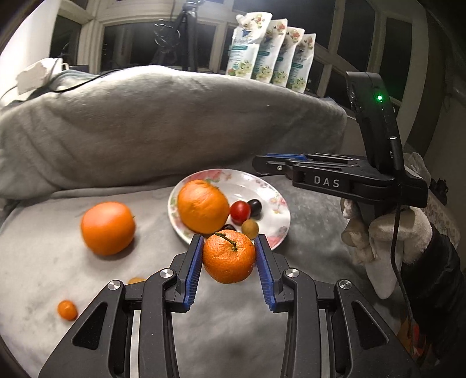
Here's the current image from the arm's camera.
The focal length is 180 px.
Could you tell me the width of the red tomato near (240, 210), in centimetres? About 3.2 centimetres.
